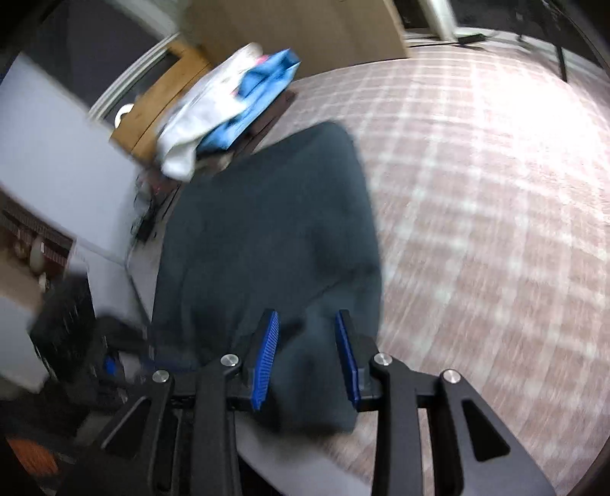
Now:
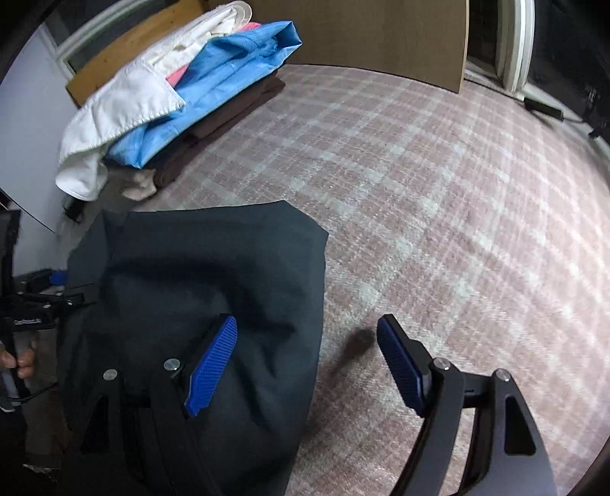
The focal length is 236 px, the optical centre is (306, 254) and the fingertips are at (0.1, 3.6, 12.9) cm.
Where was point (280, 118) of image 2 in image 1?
[303, 111]
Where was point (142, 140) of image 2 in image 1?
[224, 133]
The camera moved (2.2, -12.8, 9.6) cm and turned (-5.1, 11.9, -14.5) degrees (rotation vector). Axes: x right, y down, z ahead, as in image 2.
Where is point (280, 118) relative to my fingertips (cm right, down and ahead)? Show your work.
Same point in image 1: (303, 111)
Lens distortion: too large to triangulate
Depth ≈ 23.9 cm
Right of the camera ≈ -3.0 cm
Down from the camera ≈ -15.7 cm
From the fingertips = (right, down, depth) - fingertips = (-3.0, -15.7, 23.9) - (0.1, 3.6, 12.9) = (-3.1, -19.3, 11.0) cm
If I closed now, would that point be between the fingertips? no
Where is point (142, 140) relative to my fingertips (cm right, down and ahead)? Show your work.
Same point in image 1: (224, 133)
Lens distortion: too large to triangulate
Depth ≈ 15.2 cm
Right of the camera ≈ -14.4 cm
Down from the camera ≈ -10.0 cm
From the fingertips = (right, down, depth) - fingertips = (-14.4, -10.0, 15.2) - (0.1, 3.6, 12.9) = (-14.5, -13.6, 2.3) cm
If I closed now, would that point be between the fingertips? no
